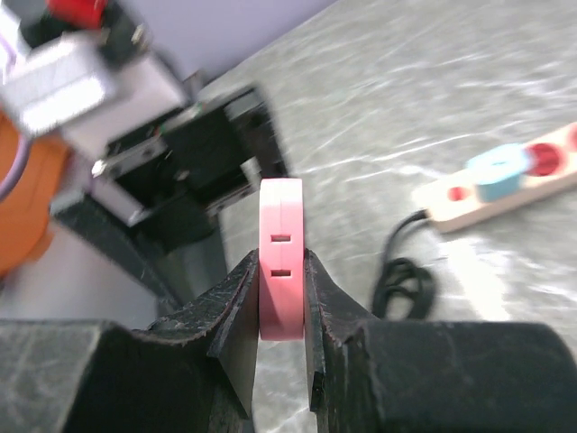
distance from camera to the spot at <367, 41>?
54.8 centimetres.
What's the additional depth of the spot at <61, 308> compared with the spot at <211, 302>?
49.6 centimetres.
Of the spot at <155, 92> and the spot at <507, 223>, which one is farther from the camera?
The spot at <507, 223>.
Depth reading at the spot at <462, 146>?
40.1 centimetres.
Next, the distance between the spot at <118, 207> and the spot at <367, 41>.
47.9 centimetres.
